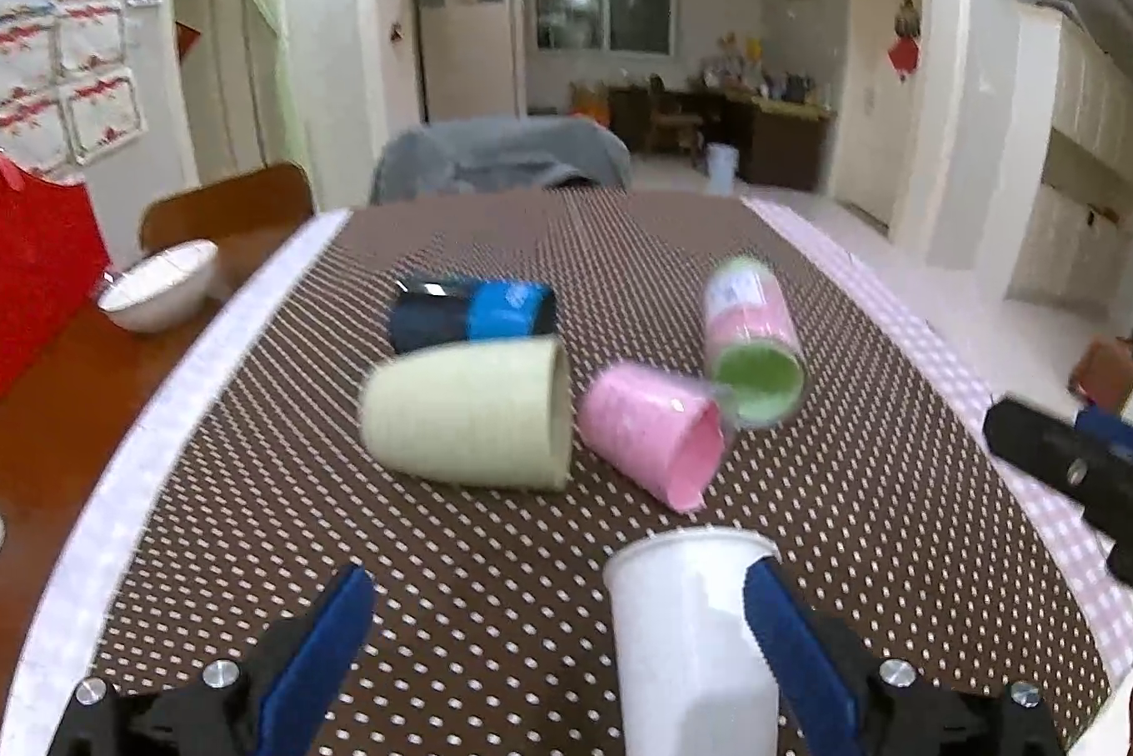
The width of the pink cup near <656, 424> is 5.9 centimetres.
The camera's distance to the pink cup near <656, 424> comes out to 24.4 centimetres.
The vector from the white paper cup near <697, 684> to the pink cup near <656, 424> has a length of 12.9 centimetres.
